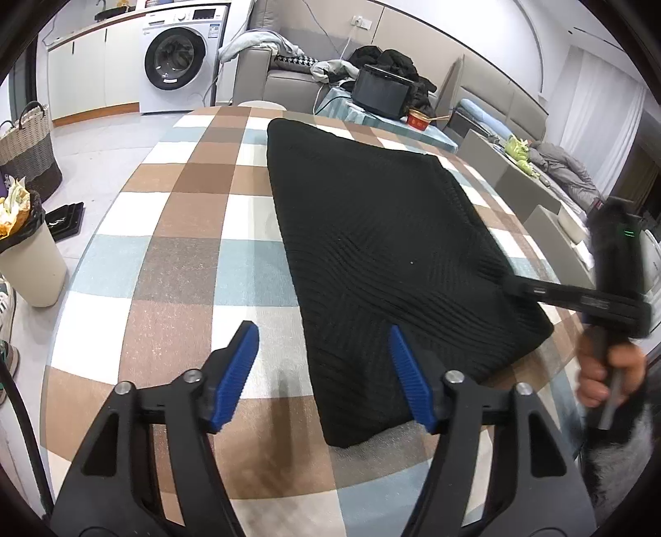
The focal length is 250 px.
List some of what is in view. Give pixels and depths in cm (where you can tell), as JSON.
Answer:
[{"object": "checkered tablecloth", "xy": [186, 248], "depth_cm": 20.4}, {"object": "black ribbed knit garment", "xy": [384, 248], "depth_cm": 23.6}, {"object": "washing machine", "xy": [182, 58]}, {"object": "woven basket", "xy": [29, 149]}, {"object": "black box", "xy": [382, 93], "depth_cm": 99.4}, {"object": "beige bin", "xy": [29, 264]}]

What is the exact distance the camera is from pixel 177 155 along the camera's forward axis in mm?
297

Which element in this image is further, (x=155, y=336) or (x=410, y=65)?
(x=410, y=65)

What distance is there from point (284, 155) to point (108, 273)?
246mm

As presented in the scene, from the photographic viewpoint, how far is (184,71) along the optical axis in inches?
50.08

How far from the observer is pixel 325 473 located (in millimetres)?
118

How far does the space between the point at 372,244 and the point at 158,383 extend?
0.21 metres

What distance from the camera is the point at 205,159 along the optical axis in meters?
0.30

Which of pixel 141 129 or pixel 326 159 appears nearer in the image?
pixel 326 159

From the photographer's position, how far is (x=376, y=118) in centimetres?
103.0

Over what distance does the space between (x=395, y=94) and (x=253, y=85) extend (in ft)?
3.22

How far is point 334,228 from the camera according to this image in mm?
235

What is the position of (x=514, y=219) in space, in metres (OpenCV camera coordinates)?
(0.469, -0.102, 0.491)

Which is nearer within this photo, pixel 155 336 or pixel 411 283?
pixel 155 336

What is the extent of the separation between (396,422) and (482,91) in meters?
3.08

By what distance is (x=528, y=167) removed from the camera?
73.9 cm

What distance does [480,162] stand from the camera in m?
0.89

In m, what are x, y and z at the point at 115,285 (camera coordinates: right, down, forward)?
(-0.171, 0.020, 0.158)
